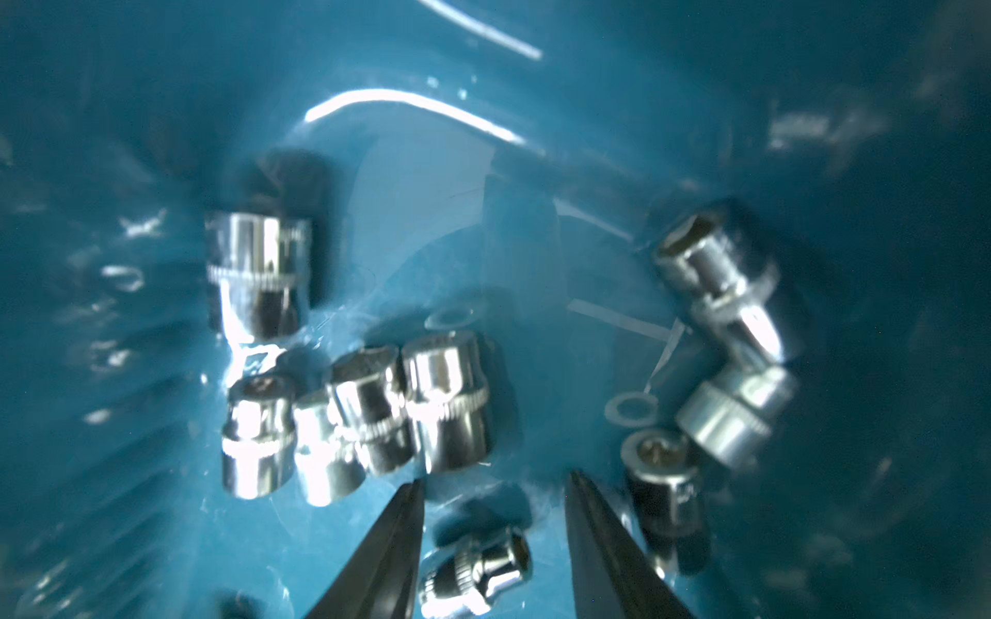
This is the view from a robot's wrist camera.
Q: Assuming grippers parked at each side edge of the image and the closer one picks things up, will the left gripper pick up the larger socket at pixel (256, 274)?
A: yes
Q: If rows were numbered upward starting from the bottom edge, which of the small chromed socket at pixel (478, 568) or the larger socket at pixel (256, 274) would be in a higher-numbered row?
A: the larger socket
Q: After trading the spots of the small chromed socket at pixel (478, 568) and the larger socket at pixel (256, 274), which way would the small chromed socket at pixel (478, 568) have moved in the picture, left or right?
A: left
